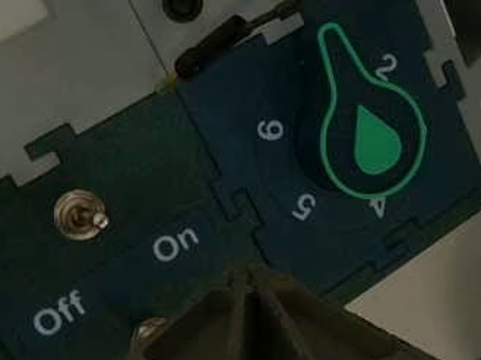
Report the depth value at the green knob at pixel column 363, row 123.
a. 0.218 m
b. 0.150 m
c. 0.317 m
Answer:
a
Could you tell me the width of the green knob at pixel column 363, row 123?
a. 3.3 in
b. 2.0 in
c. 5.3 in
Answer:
b
